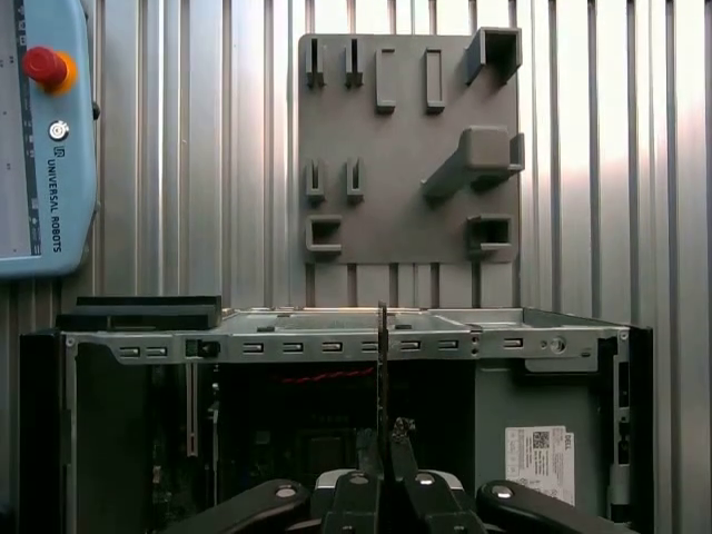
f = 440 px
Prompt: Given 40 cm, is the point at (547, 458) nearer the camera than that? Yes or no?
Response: Yes

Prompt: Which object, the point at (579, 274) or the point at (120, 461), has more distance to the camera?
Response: The point at (579, 274)

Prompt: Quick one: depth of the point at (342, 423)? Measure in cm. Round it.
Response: 40 cm

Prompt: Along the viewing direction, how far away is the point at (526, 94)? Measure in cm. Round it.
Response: 43 cm

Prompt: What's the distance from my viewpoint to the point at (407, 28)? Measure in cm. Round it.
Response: 42 cm

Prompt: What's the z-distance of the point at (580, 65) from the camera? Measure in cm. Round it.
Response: 43 cm

